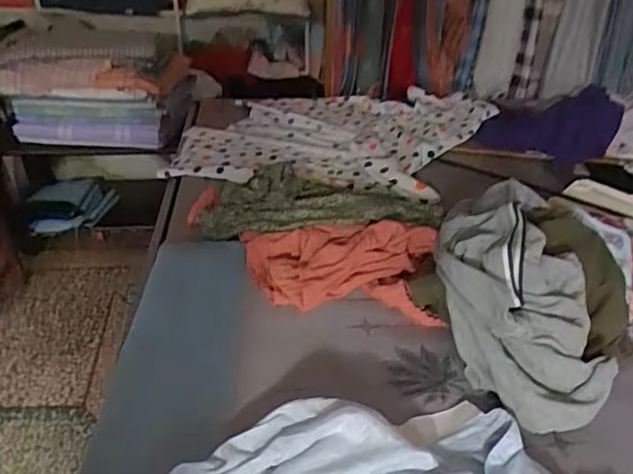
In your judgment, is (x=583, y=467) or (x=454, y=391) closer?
(x=583, y=467)

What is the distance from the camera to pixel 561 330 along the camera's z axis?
610 mm

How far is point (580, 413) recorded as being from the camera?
1.934 feet

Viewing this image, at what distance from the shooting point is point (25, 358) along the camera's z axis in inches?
74.02

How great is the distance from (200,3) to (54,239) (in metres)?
1.04

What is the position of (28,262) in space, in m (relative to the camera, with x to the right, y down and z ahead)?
(-1.090, 0.098, 2.261)

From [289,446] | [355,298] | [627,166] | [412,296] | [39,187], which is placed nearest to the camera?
[289,446]

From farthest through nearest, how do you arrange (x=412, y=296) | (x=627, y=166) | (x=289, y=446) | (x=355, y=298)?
(x=627, y=166), (x=355, y=298), (x=412, y=296), (x=289, y=446)

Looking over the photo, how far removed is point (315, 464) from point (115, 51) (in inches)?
62.15

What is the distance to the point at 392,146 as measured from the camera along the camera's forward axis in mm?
1229

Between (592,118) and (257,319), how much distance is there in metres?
0.88

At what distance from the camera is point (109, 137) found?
191.4 centimetres

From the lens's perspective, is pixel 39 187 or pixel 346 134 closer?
pixel 346 134

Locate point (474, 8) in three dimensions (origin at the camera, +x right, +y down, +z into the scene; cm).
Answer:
(73.5, -106.6, 265.3)

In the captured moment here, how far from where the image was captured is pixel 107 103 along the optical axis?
1.81 metres

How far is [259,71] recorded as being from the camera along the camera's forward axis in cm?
244.4

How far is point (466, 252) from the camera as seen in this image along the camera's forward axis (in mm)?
675

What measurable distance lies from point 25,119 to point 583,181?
5.572ft

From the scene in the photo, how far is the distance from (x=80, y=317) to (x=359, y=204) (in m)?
1.42

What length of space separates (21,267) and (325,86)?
1.47 m

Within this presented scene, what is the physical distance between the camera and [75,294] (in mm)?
2227

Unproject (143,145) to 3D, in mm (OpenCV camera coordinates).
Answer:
(-560, -299, 1914)
